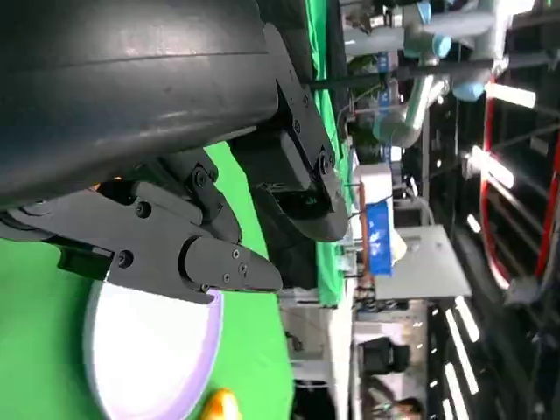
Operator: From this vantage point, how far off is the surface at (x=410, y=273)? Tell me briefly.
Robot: Around 1.43m.
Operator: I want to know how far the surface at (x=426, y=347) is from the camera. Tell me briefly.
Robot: Roughly 5.52m.
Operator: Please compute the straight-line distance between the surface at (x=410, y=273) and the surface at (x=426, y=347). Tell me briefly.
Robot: They're about 4.86m apart.
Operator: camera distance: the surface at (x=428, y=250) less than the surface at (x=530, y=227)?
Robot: yes
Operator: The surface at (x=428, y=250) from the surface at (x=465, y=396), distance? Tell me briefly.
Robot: About 5.00m, straight-line.
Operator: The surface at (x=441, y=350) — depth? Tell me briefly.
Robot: Depth: 5.42m.
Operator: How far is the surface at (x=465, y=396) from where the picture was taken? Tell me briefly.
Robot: The depth is 5.20m.
